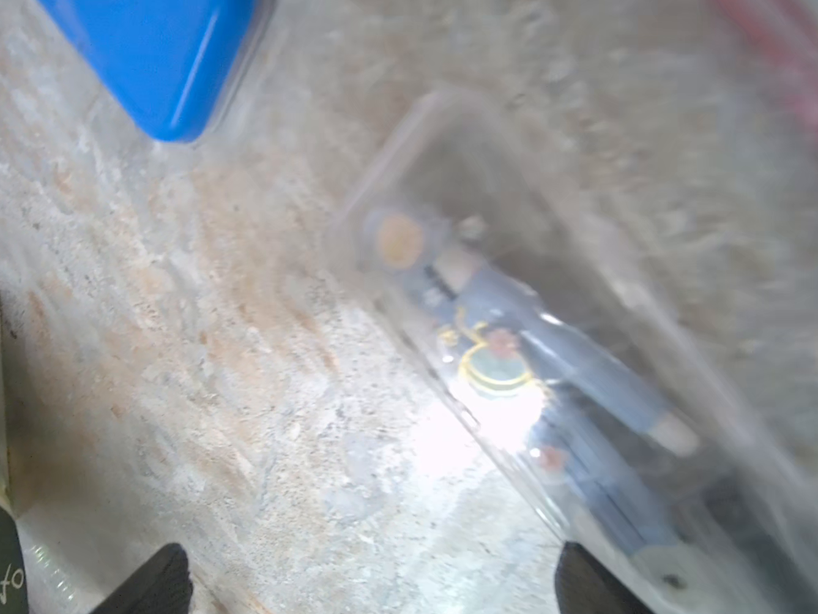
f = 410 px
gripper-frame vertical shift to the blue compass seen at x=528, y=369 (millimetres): 35 up
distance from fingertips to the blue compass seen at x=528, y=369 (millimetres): 56
